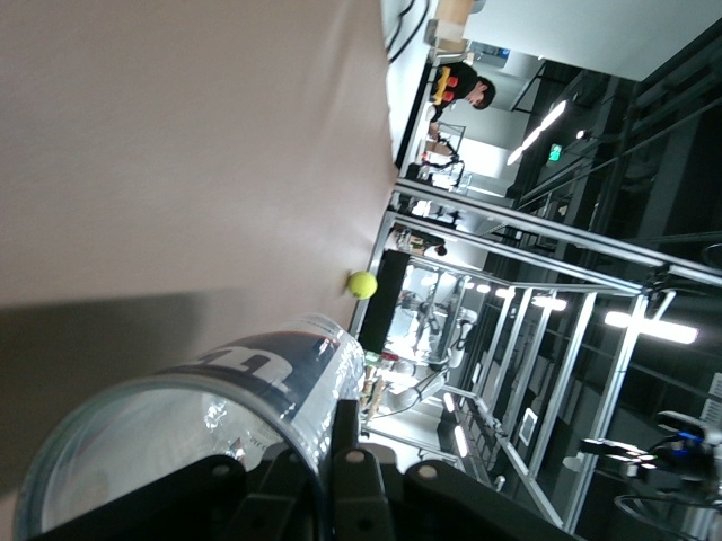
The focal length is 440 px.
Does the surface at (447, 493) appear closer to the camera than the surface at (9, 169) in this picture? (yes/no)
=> Yes
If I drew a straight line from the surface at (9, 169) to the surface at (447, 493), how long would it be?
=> 15.1 cm
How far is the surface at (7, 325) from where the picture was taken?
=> 14.2 cm
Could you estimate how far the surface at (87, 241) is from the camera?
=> 16.6 cm
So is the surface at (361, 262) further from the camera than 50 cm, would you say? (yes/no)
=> Yes
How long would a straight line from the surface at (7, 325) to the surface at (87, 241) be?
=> 3.9 cm
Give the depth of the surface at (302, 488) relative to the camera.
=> 10.6 cm
